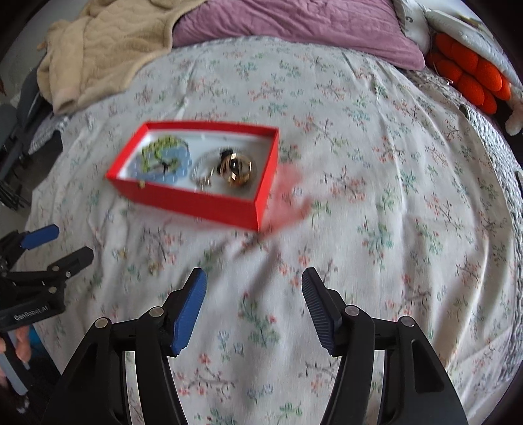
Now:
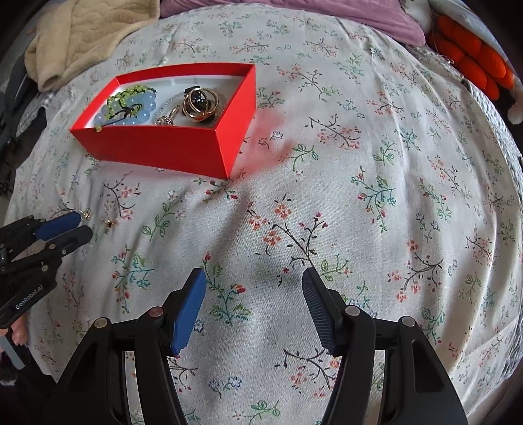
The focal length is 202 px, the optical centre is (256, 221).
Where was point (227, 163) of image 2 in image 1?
[259, 221]
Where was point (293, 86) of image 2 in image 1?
[308, 139]
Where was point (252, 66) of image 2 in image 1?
[277, 129]
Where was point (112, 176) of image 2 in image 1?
[152, 222]
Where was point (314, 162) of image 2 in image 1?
[328, 217]
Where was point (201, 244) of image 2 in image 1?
[240, 285]
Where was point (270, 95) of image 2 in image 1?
[289, 149]
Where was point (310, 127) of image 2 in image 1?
[324, 182]
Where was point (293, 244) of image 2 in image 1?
hidden
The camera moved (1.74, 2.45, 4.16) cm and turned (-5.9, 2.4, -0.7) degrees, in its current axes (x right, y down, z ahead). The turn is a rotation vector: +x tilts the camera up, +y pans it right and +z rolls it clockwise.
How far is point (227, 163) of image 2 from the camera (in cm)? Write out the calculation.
Same point in image 1: (259, 221)
Lens distortion: small
With the camera's turn undone = (259, 221) rotated by (5.9, -2.4, 0.7) degrees = (251, 200)
Parallax in y = 200 − 163 = 37 px
Pixels from centre = 200 − 221 = -21 px
Depth = (focal length × move down − pixels from centre × move ahead) / parallax = (202 × 2.45 − (-21) × 4.16) / 37 = (494.9 − (-87.36)) / 37 = 582.26 / 37 = 15.7 cm
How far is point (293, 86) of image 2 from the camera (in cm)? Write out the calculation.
Same point in image 1: (308, 139)
Lens distortion: too large to triangulate
Estimated depth ≈ 19.4 cm
